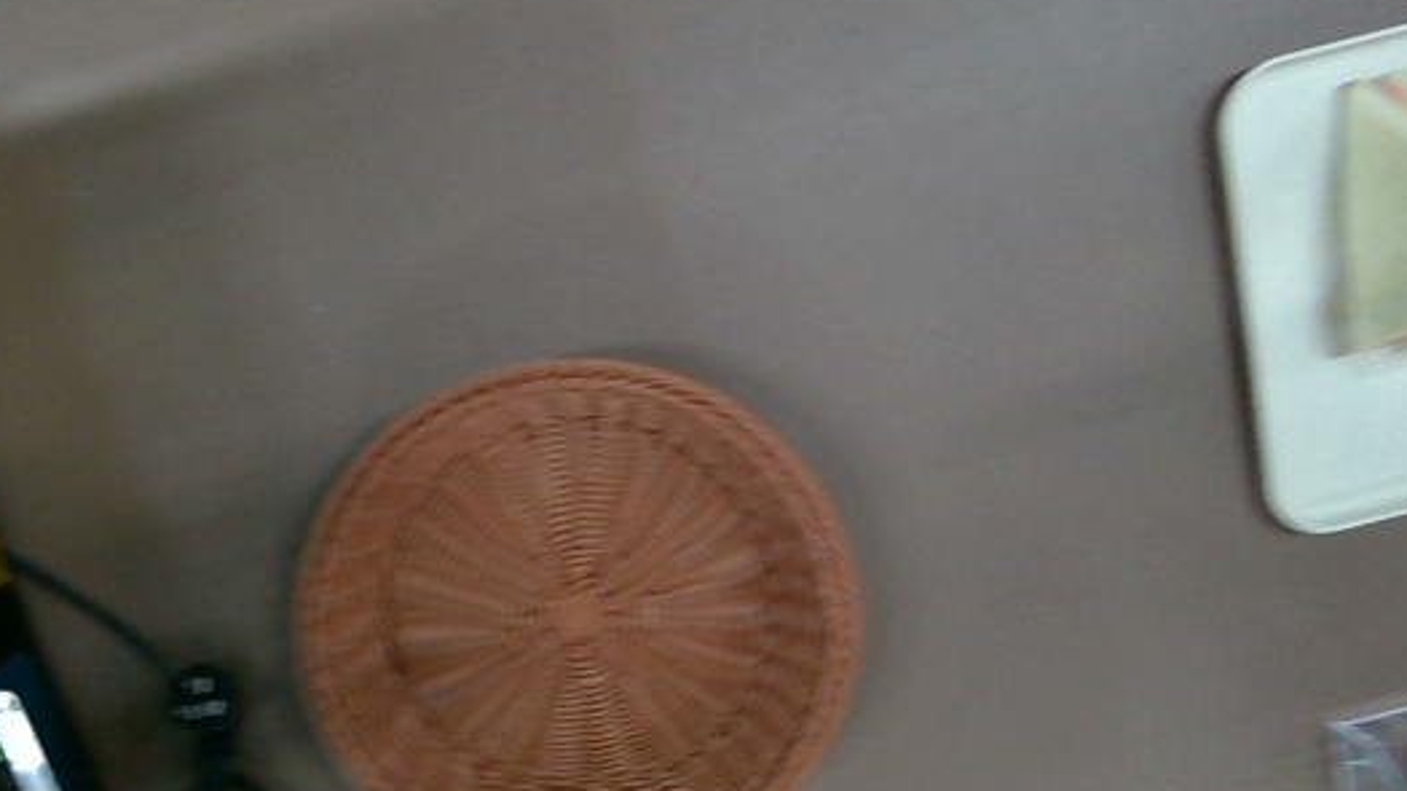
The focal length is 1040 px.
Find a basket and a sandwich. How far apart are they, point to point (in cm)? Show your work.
Basket: pixel (580, 620), depth ≈ 58.2 cm
Sandwich: pixel (1392, 213), depth ≈ 56.2 cm
Difference across the image ≈ 49.6 cm
Depth difference = 58.2 − 56.2 = 2.0 cm
Distance = √(difference across the image² + depth difference²) = √(49.6² + 2.0²) = 49.6 cm
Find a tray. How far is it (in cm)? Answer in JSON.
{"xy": [1333, 459], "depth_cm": 58.8}
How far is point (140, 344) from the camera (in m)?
0.561
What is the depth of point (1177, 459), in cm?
58.8
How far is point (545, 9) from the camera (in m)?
0.543
